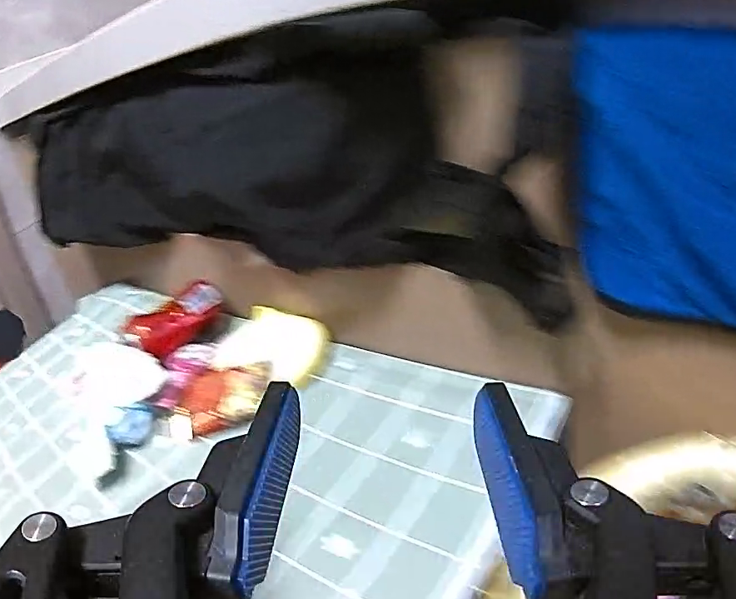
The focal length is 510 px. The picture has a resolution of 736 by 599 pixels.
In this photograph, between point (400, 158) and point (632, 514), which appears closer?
point (632, 514)

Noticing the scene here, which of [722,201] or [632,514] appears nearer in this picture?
[632,514]

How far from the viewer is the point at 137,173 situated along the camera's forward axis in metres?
0.51

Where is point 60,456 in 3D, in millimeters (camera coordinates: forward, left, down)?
(396, 283, 149)

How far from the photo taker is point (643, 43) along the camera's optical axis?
20.3 cm

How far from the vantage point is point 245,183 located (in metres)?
0.37

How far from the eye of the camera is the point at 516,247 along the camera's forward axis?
0.926 feet

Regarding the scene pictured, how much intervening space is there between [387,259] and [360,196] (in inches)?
2.18

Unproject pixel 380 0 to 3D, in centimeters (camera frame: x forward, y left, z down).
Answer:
(25.3, -0.6, -16.7)

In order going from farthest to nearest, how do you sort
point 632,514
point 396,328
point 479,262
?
point 396,328 → point 479,262 → point 632,514

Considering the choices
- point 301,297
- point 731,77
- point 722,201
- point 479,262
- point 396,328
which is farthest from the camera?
point 301,297

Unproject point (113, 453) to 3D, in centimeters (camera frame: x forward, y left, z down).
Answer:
(39.2, 22.0, 13.7)

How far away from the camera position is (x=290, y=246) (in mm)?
390

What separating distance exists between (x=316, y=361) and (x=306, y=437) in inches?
3.06

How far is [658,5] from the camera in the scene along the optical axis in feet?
0.64

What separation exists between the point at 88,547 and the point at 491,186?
0.785ft

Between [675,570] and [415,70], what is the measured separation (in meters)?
0.29

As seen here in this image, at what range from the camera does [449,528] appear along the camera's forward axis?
288 mm

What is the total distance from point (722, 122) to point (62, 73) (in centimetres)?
64.2

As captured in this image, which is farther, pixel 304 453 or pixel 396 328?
pixel 396 328

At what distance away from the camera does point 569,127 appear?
24.8cm

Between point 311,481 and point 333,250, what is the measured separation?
16.9 centimetres

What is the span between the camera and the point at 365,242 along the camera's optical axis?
372 mm
